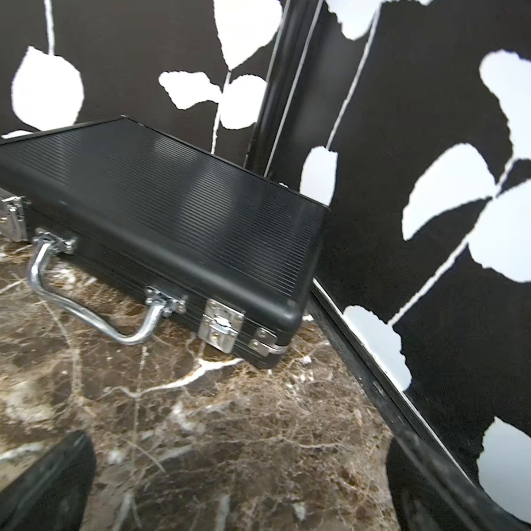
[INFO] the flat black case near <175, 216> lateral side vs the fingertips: left
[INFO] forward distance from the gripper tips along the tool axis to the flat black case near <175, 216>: 180 millimeters
